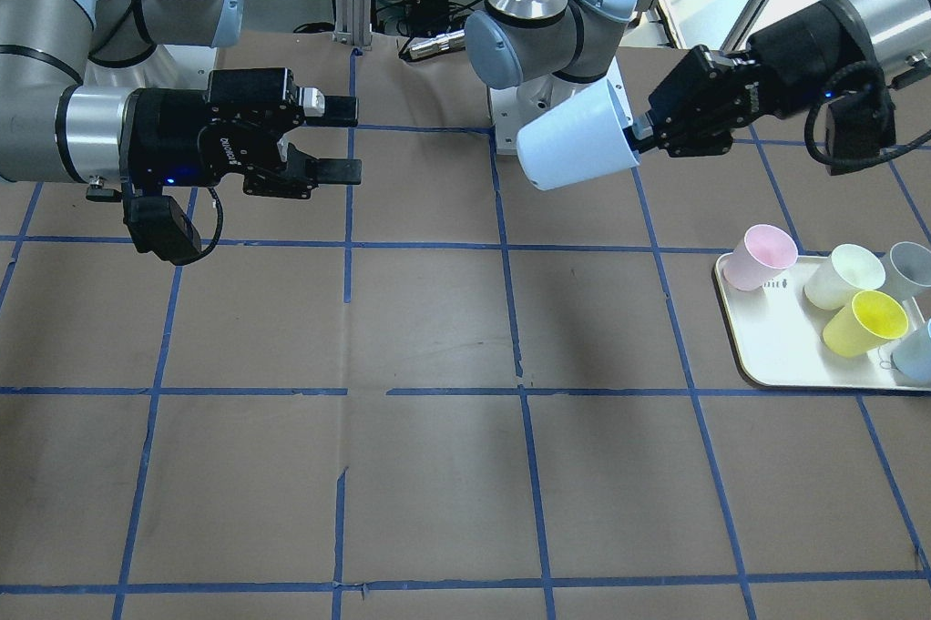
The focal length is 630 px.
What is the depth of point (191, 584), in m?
0.727
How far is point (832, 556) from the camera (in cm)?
77.2
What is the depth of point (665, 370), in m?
0.892
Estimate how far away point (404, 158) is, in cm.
105.8
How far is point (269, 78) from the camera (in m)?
0.439
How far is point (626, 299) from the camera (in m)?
0.944
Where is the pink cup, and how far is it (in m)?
(764, 251), 0.942 m
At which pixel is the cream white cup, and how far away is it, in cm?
(834, 279), 89.5 cm
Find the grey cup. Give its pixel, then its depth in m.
(909, 269), 0.932 m
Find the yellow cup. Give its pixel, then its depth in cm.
(872, 319), 89.2 cm
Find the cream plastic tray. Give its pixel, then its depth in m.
(776, 331), 0.928 m
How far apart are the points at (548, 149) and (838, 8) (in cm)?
22.4
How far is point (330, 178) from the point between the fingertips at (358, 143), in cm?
5.2
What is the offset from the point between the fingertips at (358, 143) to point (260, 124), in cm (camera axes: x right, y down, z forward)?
-7.2, -0.7, -3.1
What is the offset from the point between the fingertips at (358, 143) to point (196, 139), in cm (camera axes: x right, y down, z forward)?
-11.8, 0.6, -3.8
